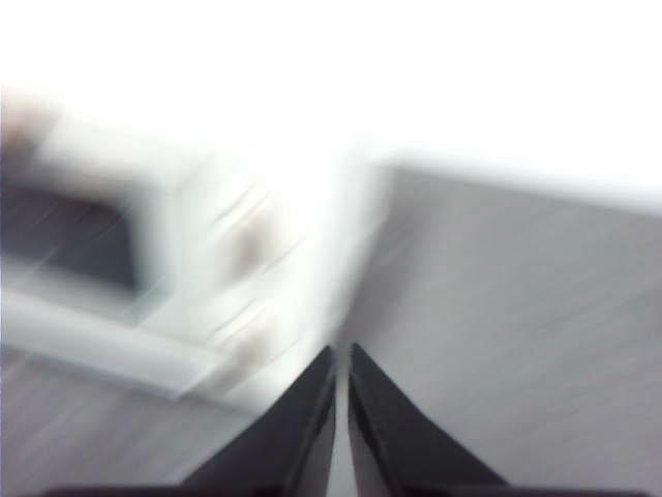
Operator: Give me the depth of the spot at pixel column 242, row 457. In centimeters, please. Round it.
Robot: 7 centimeters
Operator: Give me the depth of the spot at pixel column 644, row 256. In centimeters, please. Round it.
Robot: 52 centimeters
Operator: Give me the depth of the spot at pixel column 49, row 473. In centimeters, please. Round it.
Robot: 28 centimeters
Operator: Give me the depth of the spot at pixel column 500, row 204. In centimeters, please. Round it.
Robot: 58 centimeters
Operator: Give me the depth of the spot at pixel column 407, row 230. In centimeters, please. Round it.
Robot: 52 centimeters
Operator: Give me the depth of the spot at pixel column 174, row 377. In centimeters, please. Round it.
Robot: 32 centimeters
